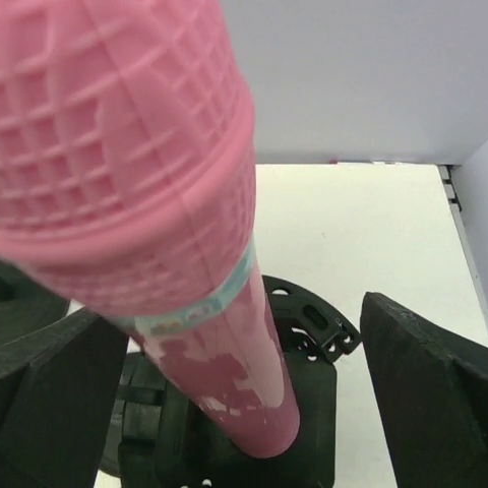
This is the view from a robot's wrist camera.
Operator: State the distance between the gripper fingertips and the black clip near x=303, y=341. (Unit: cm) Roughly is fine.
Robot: approx. 5 centimetres
